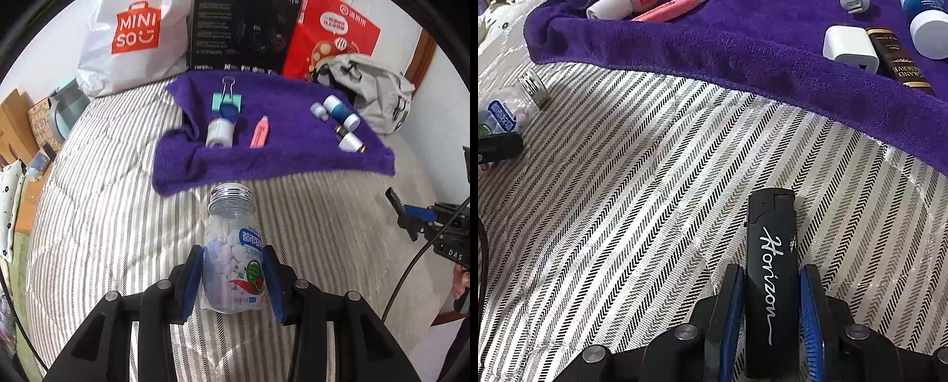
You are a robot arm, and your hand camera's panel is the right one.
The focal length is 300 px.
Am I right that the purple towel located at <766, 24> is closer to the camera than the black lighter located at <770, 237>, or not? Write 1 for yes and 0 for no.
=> 0
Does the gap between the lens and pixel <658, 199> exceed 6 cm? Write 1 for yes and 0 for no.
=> 1
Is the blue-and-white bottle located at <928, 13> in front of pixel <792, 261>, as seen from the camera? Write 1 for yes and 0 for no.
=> 0
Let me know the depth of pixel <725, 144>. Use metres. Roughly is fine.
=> 0.16 m.
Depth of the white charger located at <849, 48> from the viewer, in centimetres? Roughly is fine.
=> 13 cm.
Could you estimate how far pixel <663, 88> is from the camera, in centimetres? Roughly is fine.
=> 19 cm.
